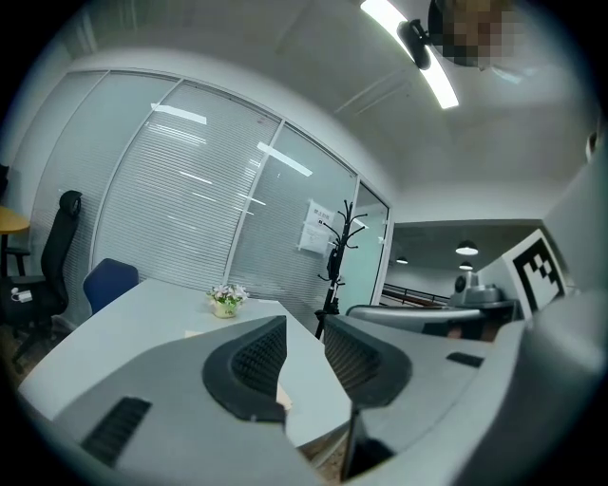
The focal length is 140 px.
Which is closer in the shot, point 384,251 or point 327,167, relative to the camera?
point 327,167

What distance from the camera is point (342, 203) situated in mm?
1502

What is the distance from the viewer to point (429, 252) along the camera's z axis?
4590 millimetres

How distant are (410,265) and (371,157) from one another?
5244 millimetres

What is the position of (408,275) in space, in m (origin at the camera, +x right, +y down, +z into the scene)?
(4.273, 1.377, 5.177)

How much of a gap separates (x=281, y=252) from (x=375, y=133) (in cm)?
242.2

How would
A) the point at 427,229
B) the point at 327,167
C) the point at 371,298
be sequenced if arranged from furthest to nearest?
1. the point at 427,229
2. the point at 371,298
3. the point at 327,167

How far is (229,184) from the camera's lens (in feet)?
3.036

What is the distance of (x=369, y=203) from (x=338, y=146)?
0.853m

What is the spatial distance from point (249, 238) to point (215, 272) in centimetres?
34.9

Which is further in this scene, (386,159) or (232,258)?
(386,159)

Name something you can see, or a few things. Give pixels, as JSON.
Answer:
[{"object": "folder", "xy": [282, 392]}]

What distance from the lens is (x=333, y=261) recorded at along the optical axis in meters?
1.137

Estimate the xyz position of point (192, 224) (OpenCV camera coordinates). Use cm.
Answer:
(-76.2, -12.5, 80.7)

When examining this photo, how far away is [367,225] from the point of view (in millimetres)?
1836

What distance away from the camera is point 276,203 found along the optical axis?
1127mm

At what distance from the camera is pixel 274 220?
1121 millimetres

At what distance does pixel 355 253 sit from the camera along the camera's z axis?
5.659 ft
